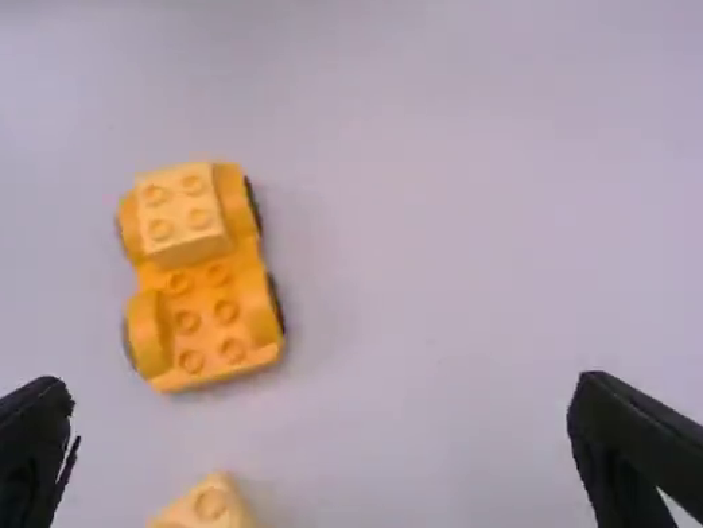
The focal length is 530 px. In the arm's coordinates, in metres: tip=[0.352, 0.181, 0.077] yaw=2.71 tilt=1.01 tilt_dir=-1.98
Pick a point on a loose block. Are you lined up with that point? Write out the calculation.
Loose block: at (209, 504)
Going straight down, the gripper lands at: (340, 472)
Offset right in the image ≈ -0.045 m
Offset up in the image ≈ -0.011 m
Image right, in the arm's axes = (cos(yaw), sin(yaw)) = (cos(2.71), sin(2.71)) = (-0.908, 0.418)
Image up, in the arm's axes = (-sin(yaw), cos(yaw)) = (-0.418, -0.908)
Move = offset right · image right + offset up · image up = -0.045 · (-0.908, 0.418) + (-0.011) · (-0.418, -0.908) = (0.045, -0.009) m
Goal = tip + move = (0.352, 0.181) + (0.045, -0.009) = (0.397, 0.172) m
Distance to move = √(0.045² + (-0.009)²) = 0.046 m
Lined up (within 0.02 m)? 0.046 ≥ 0.02, so no
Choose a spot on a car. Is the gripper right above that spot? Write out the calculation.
Car: at (209, 313)
Going straight down, the gripper lands at: (340, 472)
Offset right in the image ≈ -0.049 m
Offset up in the image ≈ 0.056 m
Image right, in the arm's axes = (cos(yaw), sin(yaw)) = (cos(2.71), sin(2.71)) = (-0.908, 0.418)
Image up, in the arm's axes = (-sin(yaw), cos(yaw)) = (-0.418, -0.908)
Move = offset right · image right + offset up · image up = -0.049 · (-0.908, 0.418) + 0.056 · (-0.418, -0.908) = (0.021, -0.071) m
Goal = tip + move = (0.352, 0.181) + (0.021, -0.071) = (0.373, 0.110) m
Distance to move = √(0.021² + (-0.071)²) = 0.074 m
Lined up (within 0.02 m)? 0.074 ≥ 0.02, so no
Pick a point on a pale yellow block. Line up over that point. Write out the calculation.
Pale yellow block: at (185, 210)
Going straight down, the gripper lands at: (340, 472)
Offset right in the image ≈ -0.057 m
Offset up in the image ≈ 0.090 m
Image right, in the arm's axes = (cos(yaw), sin(yaw)) = (cos(2.71), sin(2.71)) = (-0.908, 0.418)
Image up, in the arm's axes = (-sin(yaw), cos(yaw)) = (-0.418, -0.908)
Move = offset right · image right + offset up · image up = -0.057 · (-0.908, 0.418) + 0.090 · (-0.418, -0.908) = (0.014, -0.106) m
Goal = tip + move = (0.352, 0.181) + (0.014, -0.106) = (0.366, 0.075) m
Distance to move = √(0.014² + (-0.106)²) = 0.107 m
Already lined up (within 0.02 m)? 0.107 ≥ 0.02, so no
